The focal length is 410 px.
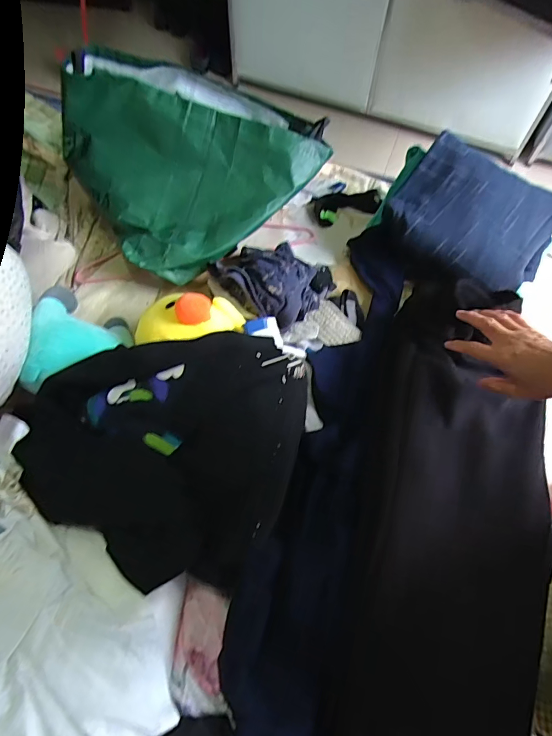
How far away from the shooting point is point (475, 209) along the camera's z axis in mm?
649

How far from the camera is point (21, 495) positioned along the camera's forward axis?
492 millimetres

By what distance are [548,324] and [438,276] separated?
1593 mm

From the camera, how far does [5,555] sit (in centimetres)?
43.1

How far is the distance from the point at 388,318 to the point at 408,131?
4.258 ft

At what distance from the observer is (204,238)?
2.262 ft

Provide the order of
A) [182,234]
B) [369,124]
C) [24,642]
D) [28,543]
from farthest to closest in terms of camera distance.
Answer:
[369,124], [182,234], [28,543], [24,642]

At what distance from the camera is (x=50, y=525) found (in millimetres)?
478

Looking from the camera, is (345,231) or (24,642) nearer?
(24,642)

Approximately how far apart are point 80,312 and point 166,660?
0.540 metres

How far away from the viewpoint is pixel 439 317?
62.0cm

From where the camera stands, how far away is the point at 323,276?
708mm

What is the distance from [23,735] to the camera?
38.3 centimetres

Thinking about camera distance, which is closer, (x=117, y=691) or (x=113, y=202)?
(x=117, y=691)

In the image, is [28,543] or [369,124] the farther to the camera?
[369,124]

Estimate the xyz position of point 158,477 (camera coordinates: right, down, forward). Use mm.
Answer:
(-135, 127, 480)

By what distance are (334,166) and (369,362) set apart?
17.95 inches

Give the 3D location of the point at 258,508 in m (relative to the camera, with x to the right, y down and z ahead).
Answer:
(-0.020, 0.164, 0.485)

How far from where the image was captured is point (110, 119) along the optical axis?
0.669 meters

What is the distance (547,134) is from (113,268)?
1641 mm

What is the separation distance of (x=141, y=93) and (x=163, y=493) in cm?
61.3

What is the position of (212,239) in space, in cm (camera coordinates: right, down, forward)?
(-10.6, -21.3, 69.1)

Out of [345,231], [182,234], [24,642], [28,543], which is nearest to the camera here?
[24,642]
